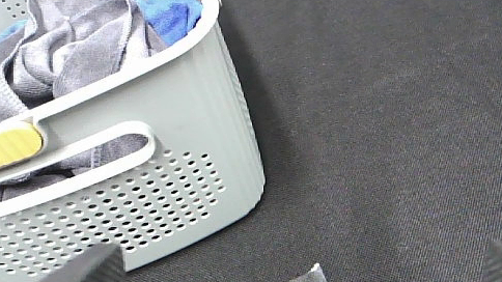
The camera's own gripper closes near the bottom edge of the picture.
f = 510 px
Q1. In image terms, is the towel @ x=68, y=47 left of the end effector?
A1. Yes

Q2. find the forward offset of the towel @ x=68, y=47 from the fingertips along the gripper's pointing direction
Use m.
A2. 0.347 m

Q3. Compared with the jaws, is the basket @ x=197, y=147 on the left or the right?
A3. Left

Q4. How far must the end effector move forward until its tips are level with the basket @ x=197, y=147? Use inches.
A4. 9.0 in

